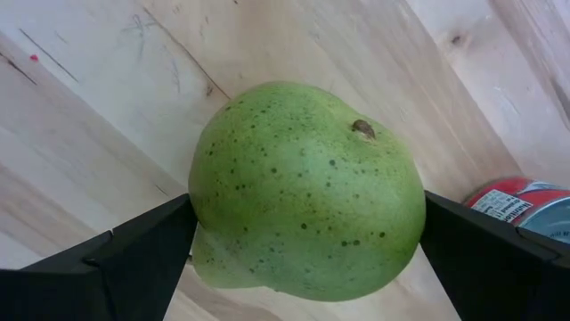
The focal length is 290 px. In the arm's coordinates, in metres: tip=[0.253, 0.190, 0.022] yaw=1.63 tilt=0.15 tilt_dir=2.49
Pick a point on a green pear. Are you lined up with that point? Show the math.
Green pear: pixel (307, 191)
Where the gripper would land: (310, 207)
Error right in the image ≈ -0.007 m
Error up in the image ≈ 0.017 m
Image right, in the arm's axes = (cos(yaw), sin(yaw)) = (cos(1.63), sin(1.63)) = (-0.059, 0.998)
Image up, in the arm's axes = (-sin(yaw), cos(yaw)) = (-0.998, -0.059)
Move = error right × image right + error up × image up = -0.007 × (-0.059, 0.998) + 0.017 × (-0.998, -0.059) = (-0.017, -0.008) m
New position = tip + move = (0.253, 0.190) + (-0.017, -0.008) = (0.236, 0.182) m
Distance to move = √((-0.017)² + (-0.008)²) = 0.019 m
Lined up (within 0.02 m)? 0.019 < 0.02, so yes
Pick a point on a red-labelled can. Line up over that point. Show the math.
Red-labelled can: pixel (521, 214)
Where the gripper would land: (310, 207)
Error right in the image ≈ 0.102 m
Error up in the image ≈ -0.013 m
Image right, in the arm's axes = (cos(yaw), sin(yaw)) = (cos(1.63), sin(1.63)) = (-0.059, 0.998)
Image up, in the arm's axes = (-sin(yaw), cos(yaw)) = (-0.998, -0.059)
Move = error right × image right + error up × image up = 0.102 × (-0.059, 0.998) + (-0.013) × (-0.998, -0.059) = (0.007, 0.103) m
New position = tip + move = (0.253, 0.190) + (0.007, 0.103) = (0.260, 0.293) m
Distance to move = √(0.007² + 0.103²) = 0.103 m
Already lined up (within 0.02 m)? 0.103 ≥ 0.02, so no
